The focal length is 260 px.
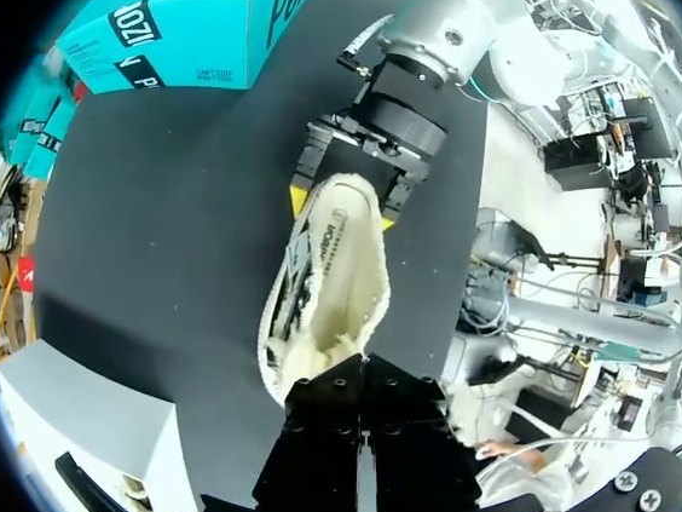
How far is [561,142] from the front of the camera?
4.211ft

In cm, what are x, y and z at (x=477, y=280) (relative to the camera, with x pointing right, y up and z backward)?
(59.5, -10.3, -100.6)

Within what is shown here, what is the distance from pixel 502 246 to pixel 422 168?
93.8 centimetres

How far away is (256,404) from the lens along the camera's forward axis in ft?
0.875

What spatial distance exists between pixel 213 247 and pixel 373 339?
22.3 cm

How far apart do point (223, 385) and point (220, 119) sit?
1.023 feet

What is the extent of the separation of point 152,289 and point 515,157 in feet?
6.766

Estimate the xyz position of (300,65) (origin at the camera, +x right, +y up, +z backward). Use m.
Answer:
(-0.060, 0.254, -0.270)

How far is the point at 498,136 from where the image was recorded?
4.546ft

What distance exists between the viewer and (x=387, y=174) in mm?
314

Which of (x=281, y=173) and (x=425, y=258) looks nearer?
(x=281, y=173)

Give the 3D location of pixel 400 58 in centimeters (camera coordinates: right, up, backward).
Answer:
(4.6, 16.8, -16.4)

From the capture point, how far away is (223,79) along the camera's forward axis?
0.728ft

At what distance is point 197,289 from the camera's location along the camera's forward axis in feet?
0.812

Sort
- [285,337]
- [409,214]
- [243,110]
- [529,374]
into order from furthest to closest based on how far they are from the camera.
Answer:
[529,374] → [409,214] → [243,110] → [285,337]

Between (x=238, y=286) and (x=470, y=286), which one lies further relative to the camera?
(x=470, y=286)

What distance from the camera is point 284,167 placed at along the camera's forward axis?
274mm

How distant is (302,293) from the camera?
20.3 centimetres

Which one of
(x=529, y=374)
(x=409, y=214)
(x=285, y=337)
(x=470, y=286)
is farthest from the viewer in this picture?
(x=529, y=374)

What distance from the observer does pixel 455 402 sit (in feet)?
4.376

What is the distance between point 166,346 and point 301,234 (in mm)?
209

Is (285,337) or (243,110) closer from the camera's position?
(285,337)

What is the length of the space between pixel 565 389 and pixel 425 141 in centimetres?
287.0
